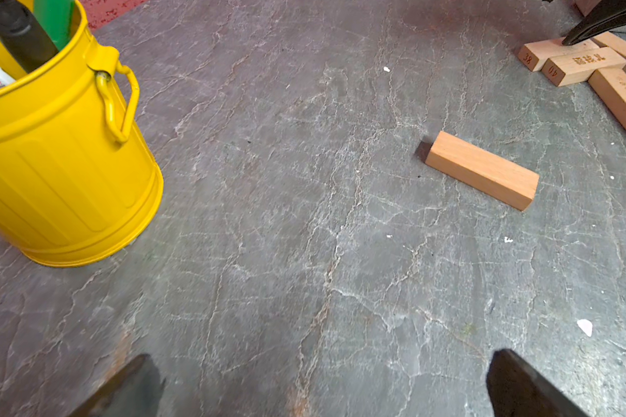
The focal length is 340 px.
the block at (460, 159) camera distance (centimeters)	25.1
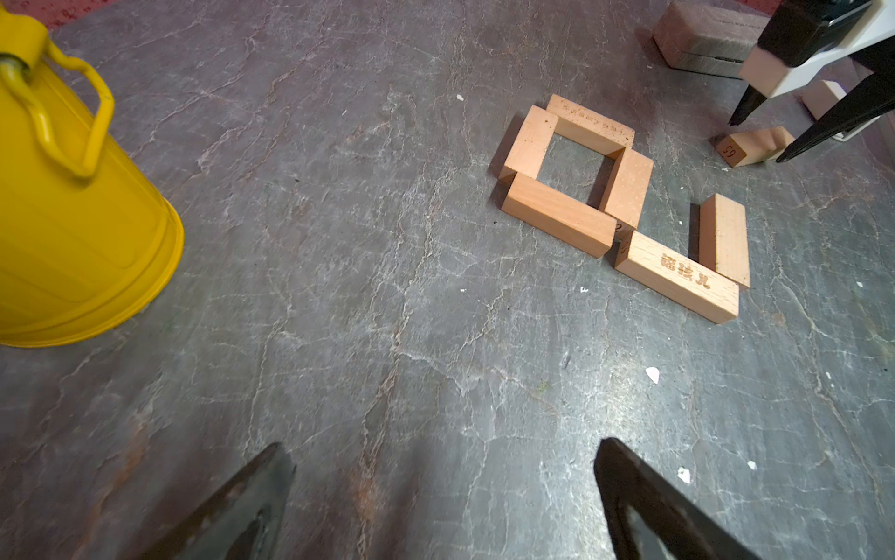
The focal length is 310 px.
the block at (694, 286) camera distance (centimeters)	20.6
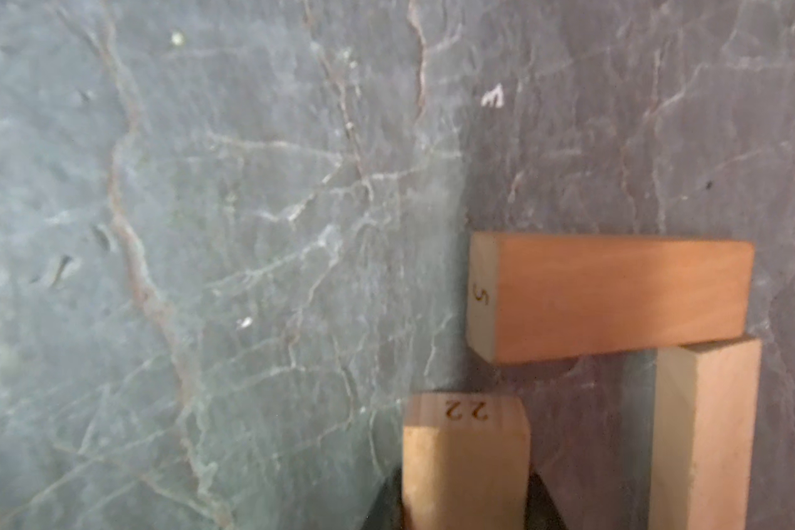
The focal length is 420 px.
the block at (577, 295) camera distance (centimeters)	9.3
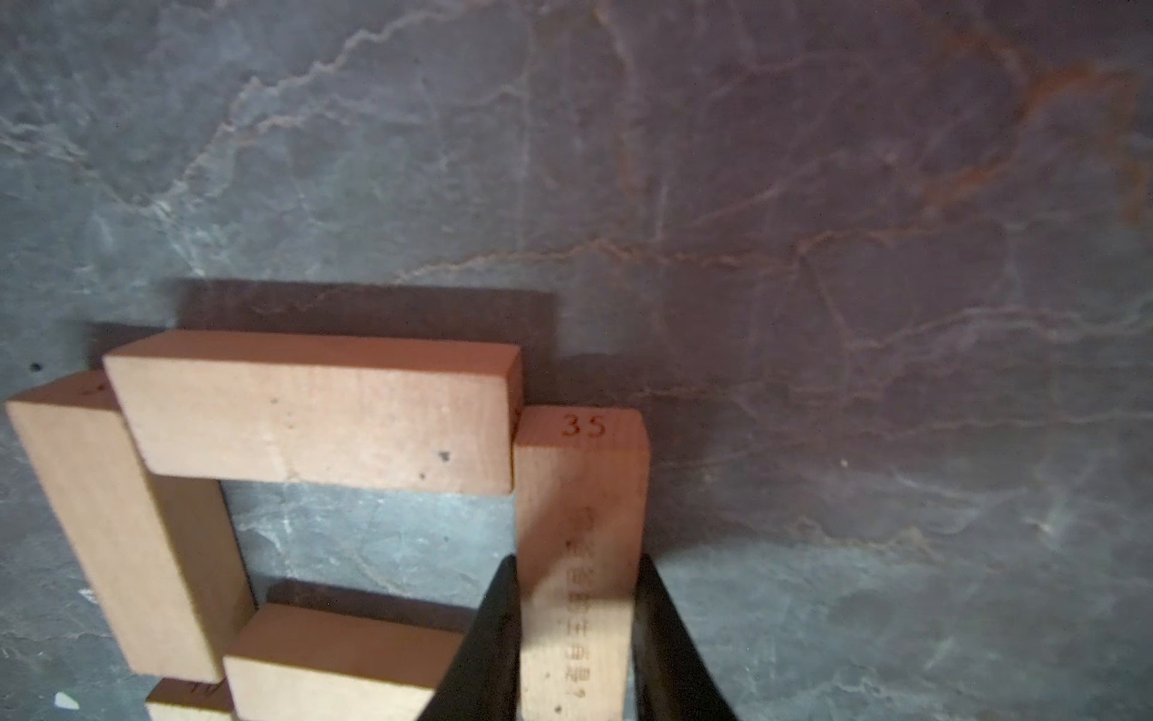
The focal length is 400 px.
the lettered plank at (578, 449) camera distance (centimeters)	7.3
